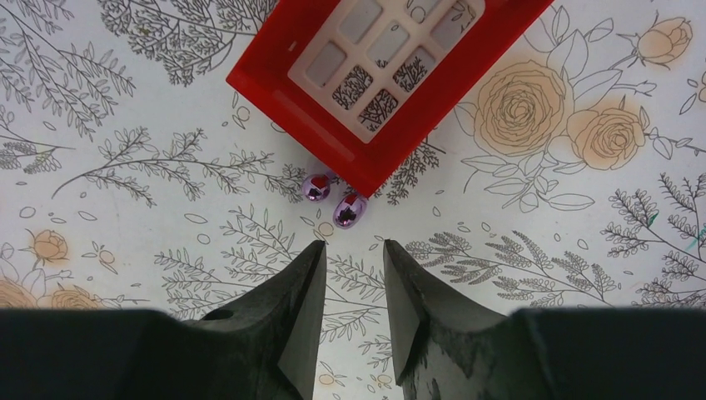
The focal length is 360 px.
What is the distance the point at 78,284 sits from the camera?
194mm

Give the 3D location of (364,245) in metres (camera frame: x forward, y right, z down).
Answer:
(0.176, 0.004, 0.020)

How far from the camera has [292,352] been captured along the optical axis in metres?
0.077

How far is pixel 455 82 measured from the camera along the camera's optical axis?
12.5 centimetres

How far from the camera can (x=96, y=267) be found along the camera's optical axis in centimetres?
18.9

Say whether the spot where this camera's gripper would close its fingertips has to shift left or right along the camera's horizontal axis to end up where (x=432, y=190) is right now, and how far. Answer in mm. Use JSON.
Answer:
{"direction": "right", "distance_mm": 35}

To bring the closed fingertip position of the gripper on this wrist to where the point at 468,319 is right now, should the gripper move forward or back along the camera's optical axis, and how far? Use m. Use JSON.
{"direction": "back", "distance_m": 0.082}

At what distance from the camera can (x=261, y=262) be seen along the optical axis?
0.183 m

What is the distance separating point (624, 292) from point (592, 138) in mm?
84

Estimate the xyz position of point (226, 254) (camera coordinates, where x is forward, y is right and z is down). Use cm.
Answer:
(18.2, -6.6, 2.6)

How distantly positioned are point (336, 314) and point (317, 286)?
0.081 m

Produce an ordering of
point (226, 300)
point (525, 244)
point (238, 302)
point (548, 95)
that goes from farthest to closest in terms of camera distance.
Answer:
point (226, 300) > point (525, 244) > point (548, 95) > point (238, 302)

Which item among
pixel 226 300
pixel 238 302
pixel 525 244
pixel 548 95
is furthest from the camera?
pixel 226 300

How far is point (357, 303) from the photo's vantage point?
0.189 meters

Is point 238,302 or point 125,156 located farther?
point 125,156

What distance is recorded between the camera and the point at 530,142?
6.08 inches

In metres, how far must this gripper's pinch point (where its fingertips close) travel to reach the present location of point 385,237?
0.029

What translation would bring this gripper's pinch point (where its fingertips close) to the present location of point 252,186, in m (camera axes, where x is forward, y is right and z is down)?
(0.019, -0.048, -0.027)

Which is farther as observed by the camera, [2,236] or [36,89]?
[2,236]

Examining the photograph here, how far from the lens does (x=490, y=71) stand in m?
0.145

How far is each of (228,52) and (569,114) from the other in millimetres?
144

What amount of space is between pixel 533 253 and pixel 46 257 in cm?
25.0

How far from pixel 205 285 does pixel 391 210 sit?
10.6 centimetres

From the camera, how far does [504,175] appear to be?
0.160m

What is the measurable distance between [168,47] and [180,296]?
124 millimetres

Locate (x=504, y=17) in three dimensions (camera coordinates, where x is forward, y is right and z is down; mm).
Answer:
(124, 51, -65)
